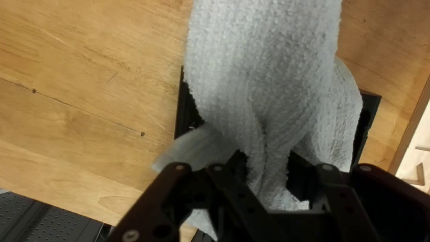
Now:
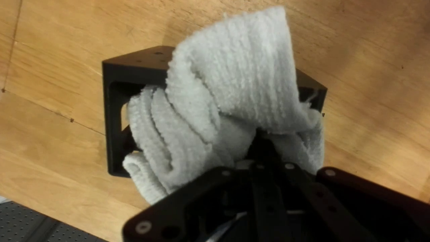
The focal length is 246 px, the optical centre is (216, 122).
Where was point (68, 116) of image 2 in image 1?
[30, 86]
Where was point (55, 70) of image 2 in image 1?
[10, 37]
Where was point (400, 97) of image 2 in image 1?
[365, 50]
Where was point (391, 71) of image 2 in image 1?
[354, 24]
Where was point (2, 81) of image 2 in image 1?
out of view
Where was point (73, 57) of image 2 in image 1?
[28, 22]
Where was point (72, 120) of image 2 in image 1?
[34, 91]
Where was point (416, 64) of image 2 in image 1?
[378, 16]
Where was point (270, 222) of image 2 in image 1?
on the gripper
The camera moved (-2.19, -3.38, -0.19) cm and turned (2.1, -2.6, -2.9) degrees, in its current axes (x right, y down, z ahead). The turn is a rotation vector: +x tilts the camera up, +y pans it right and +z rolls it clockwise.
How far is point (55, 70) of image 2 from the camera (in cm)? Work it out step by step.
In image 1: (10, 37)
Lens distortion: small
Corrected for the turn = (10, 37) rotated by (-2.1, 2.6, 2.9) degrees = (35, 40)
Shift in y = 40 - 70 = -30 px
Pixels from centre = 40 - 122 = -82 px
Depth = (focal length · move down - pixels from centre · move ahead) / shift = (246 · (-3.38) - (-82) · (-0.19)) / (-30) = (-831.48 - 15.58) / (-30) = -847.06 / (-30) = 28.2 cm
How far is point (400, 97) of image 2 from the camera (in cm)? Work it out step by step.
In image 1: (365, 50)
Lens distortion: small
Corrected for the turn = (365, 50) rotated by (-2.1, 2.6, 2.9) degrees = (383, 66)
Shift in y = 66 - 97 = -31 px
Pixels from centre = 66 - 122 = -56 px
Depth = (focal length · move down - pixels from centre · move ahead) / shift = (246 · (-3.38) - (-56) · (-0.19)) / (-31) = (-831.48 - 10.64) / (-31) = -842.12 / (-31) = 27.2 cm
